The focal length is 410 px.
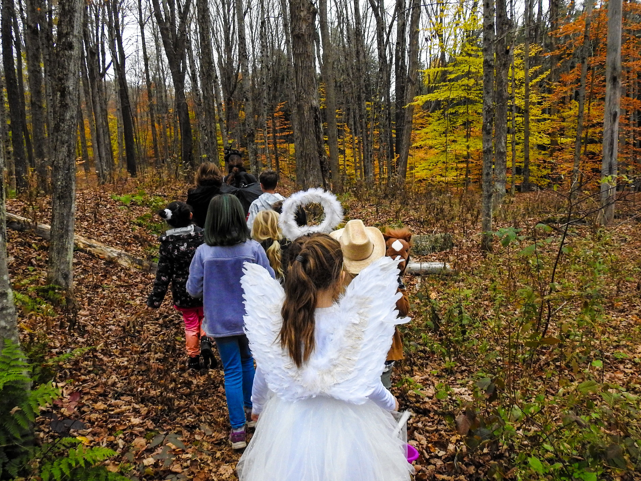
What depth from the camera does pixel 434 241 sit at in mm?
9271

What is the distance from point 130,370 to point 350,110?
87.2ft

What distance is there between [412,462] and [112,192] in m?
11.4

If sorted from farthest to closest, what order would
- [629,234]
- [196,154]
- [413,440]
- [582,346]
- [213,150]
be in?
[196,154], [213,150], [629,234], [582,346], [413,440]

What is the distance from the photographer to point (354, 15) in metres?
21.8

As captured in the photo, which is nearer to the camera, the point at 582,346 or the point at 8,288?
the point at 8,288

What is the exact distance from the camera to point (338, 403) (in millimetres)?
2089

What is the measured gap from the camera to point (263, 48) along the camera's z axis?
63.1ft

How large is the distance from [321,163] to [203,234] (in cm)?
626

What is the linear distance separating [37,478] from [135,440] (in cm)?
113

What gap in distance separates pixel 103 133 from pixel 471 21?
1961cm

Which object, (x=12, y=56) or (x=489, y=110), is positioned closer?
(x=489, y=110)

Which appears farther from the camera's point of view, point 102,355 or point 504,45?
point 504,45

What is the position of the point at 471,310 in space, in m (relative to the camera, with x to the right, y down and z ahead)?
(2.26, 1.05, 6.17)

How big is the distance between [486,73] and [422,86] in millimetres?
23022

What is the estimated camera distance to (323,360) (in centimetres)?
204

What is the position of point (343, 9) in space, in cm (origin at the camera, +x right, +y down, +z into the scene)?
(150, -1526, 2732)

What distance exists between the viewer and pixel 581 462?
9.96 feet

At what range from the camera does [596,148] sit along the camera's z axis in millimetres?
19766

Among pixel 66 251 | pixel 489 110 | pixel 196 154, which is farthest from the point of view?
pixel 196 154

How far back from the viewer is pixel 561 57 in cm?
2523

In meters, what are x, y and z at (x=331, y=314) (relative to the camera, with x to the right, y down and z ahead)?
(0.05, 0.38, 2.12)

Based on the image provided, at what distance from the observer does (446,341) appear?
533cm
